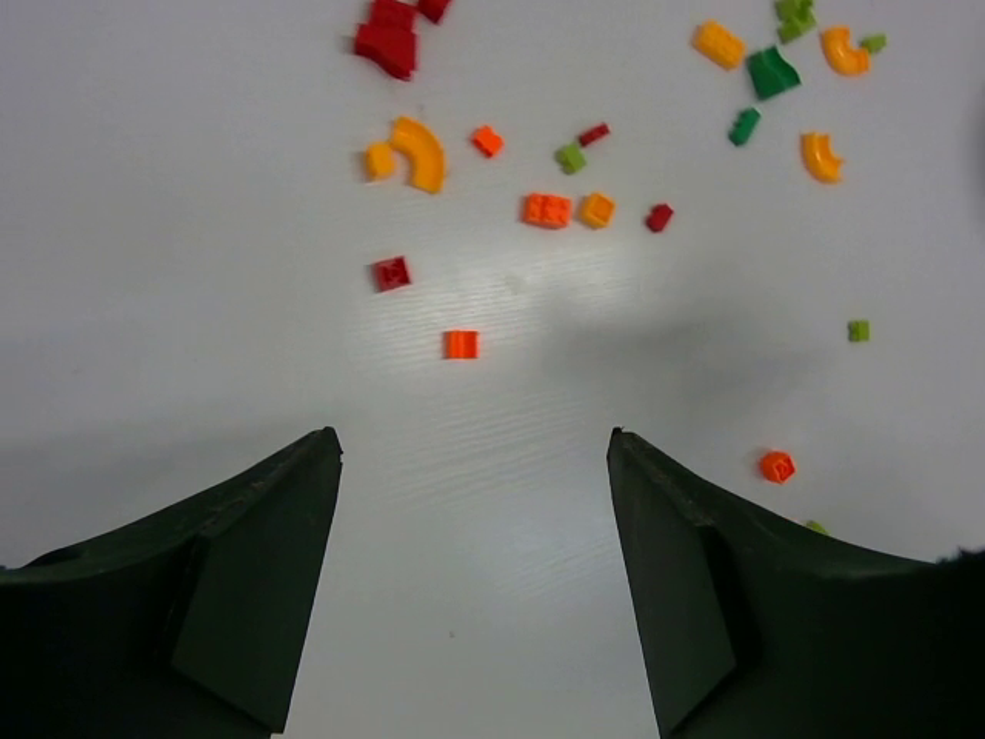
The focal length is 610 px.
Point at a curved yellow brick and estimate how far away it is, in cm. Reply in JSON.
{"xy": [411, 137], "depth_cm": 32.3}
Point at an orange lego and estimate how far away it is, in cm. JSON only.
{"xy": [716, 42], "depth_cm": 38.5}
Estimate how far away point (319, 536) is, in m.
0.133
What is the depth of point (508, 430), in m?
0.354
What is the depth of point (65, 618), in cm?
5.7
